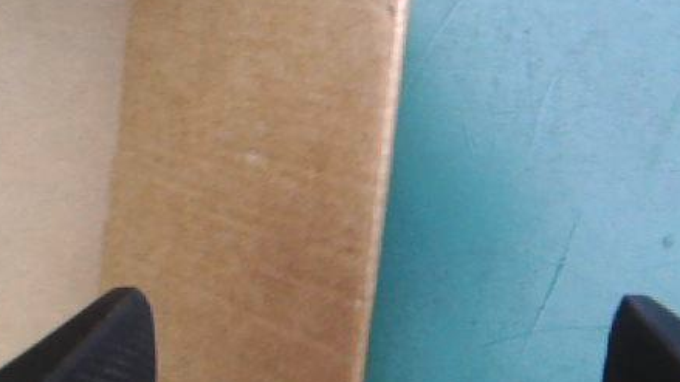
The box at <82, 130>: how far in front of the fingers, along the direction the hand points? 14.9 centimetres.
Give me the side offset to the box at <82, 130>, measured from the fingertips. Left by 10.2 centimetres.
